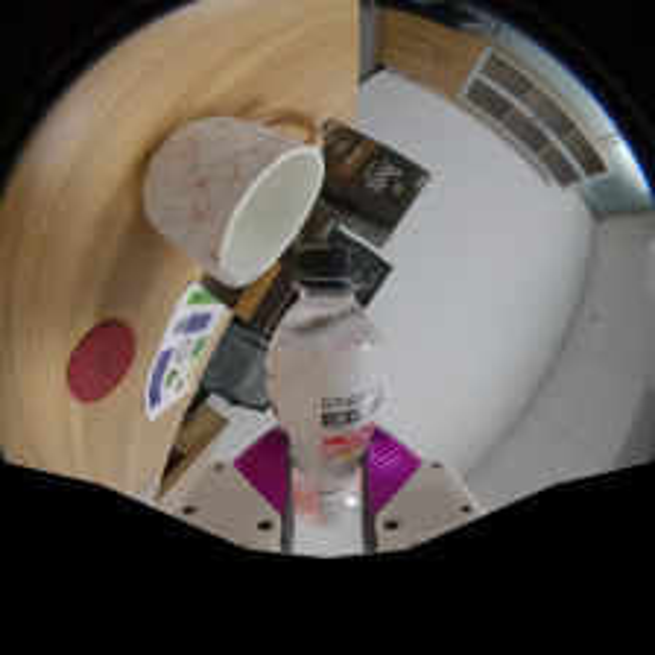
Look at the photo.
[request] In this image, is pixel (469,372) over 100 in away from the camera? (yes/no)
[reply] no
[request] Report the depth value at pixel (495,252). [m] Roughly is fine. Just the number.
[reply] 1.40
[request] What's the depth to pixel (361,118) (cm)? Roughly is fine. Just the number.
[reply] 132
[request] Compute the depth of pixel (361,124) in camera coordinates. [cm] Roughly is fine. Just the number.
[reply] 133
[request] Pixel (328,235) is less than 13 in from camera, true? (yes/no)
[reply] yes
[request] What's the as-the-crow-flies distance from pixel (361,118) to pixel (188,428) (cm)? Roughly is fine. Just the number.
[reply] 216
